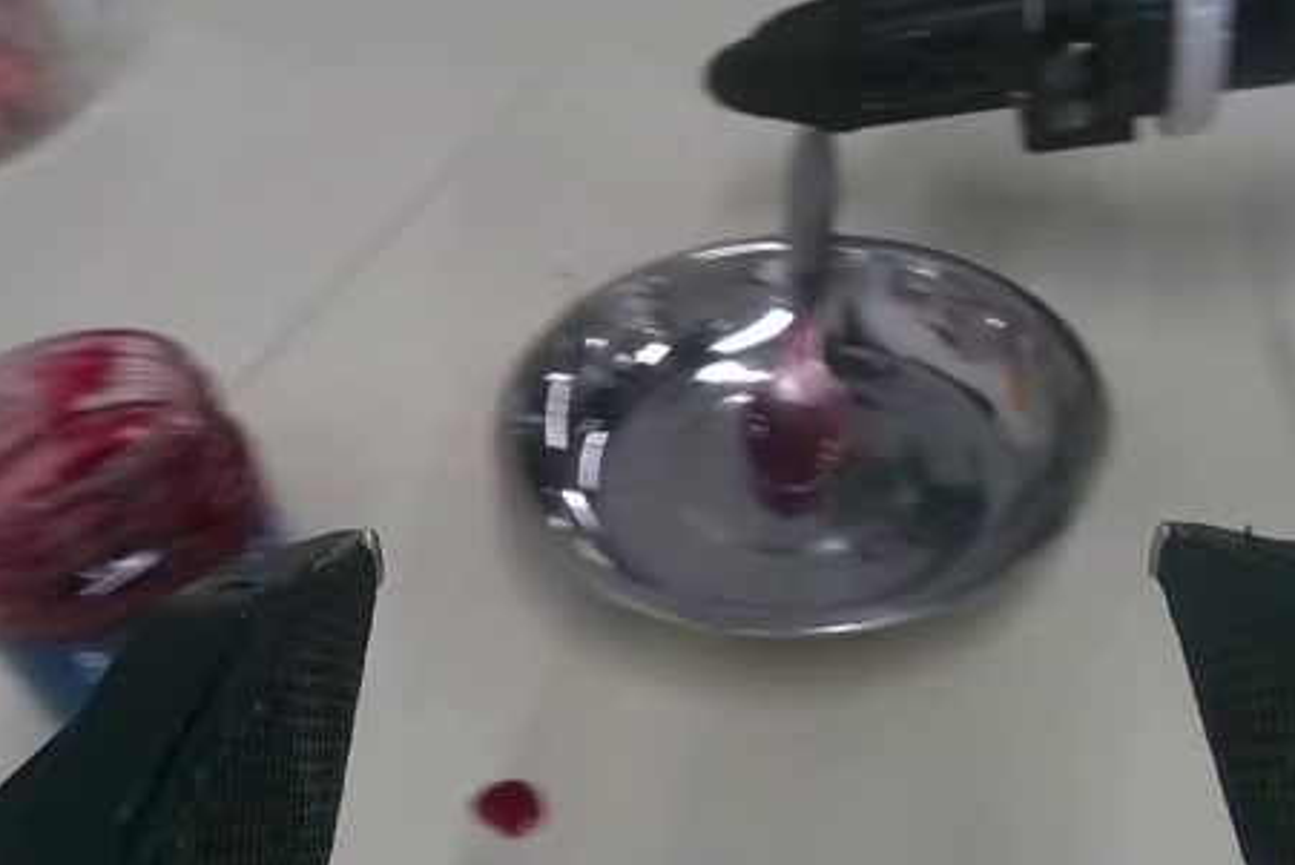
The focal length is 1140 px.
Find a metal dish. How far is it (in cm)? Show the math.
Position in the image: (974, 435)
Endpoints: (503, 458), (1107, 415)
Size in pixels = √((1107 - 503)² + (458 - 415)²) = 606 px
True size ≈ 13.7 cm
Distance = focal length · true size / size in pixels = 1140 · 13.7 / 606 = 25.8 cm
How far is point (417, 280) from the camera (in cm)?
37.5
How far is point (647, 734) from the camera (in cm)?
23.2
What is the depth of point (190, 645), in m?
0.072
